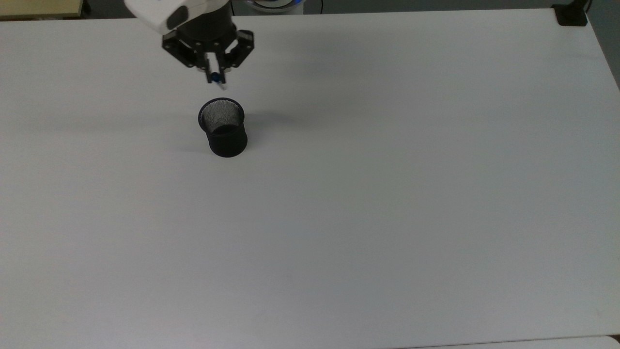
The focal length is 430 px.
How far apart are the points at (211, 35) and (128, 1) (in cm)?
10.8
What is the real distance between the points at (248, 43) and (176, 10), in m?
0.15
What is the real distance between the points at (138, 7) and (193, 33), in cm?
8.5
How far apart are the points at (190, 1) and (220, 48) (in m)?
0.12
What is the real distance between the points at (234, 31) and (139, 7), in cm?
14.3
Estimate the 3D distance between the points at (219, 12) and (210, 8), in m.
0.02
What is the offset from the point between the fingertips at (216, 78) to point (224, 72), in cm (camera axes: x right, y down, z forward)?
1.8, -0.4, -2.3
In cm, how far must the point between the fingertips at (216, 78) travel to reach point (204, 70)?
3.4
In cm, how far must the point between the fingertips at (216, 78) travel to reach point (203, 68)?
4.8
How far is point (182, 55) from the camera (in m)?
0.63
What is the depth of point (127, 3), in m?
0.50
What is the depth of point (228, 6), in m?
0.55
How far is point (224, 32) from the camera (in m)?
0.58
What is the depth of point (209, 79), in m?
0.69
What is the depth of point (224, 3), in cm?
54.6
